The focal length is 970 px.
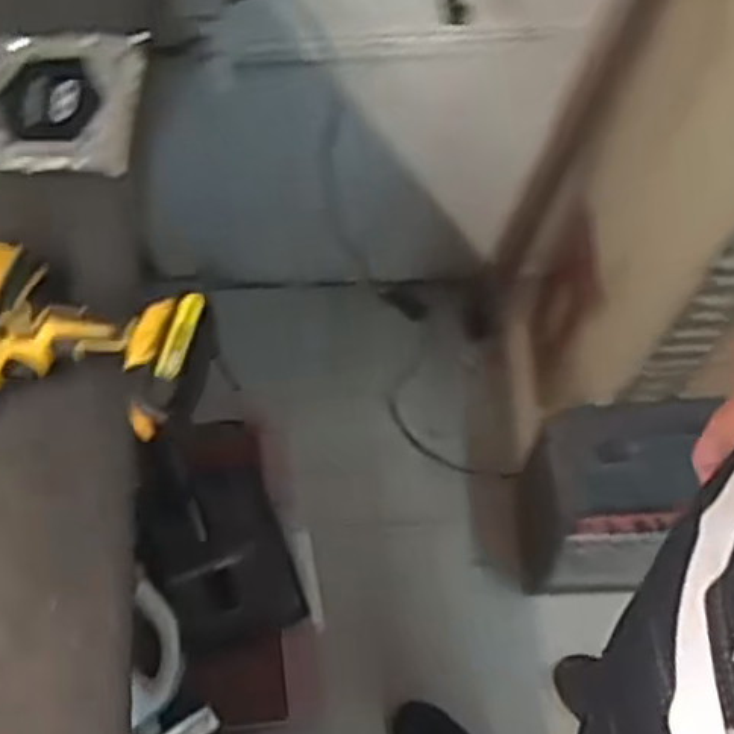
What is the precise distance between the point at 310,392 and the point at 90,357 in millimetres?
808

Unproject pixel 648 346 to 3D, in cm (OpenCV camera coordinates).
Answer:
(32.5, -1.8, 119.1)

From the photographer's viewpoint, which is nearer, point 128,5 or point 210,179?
point 128,5

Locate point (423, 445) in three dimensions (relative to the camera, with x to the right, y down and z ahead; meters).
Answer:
(0.087, 0.126, 1.537)

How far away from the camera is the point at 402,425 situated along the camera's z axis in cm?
155.0

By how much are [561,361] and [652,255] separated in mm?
357

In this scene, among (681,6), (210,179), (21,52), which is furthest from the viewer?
(210,179)

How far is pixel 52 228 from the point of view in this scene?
1407 mm

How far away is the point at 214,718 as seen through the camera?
0.982 metres

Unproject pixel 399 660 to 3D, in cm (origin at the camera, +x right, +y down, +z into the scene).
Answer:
(5.0, 44.6, 144.4)

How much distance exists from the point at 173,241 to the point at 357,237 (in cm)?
28.9

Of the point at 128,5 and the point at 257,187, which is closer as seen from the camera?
the point at 128,5

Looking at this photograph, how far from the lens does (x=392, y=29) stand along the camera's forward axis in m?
1.185

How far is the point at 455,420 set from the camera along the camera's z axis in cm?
154.7

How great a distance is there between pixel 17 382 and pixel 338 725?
892 mm

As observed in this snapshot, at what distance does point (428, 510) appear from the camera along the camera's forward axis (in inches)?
58.90

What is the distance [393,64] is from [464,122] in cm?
15.3

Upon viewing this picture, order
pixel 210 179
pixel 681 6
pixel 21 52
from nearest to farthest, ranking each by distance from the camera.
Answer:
pixel 21 52, pixel 681 6, pixel 210 179

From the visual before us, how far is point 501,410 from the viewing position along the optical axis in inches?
60.89

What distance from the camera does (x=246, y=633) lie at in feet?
3.325

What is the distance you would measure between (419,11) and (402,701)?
93.7 centimetres

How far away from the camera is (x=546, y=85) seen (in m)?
1.328
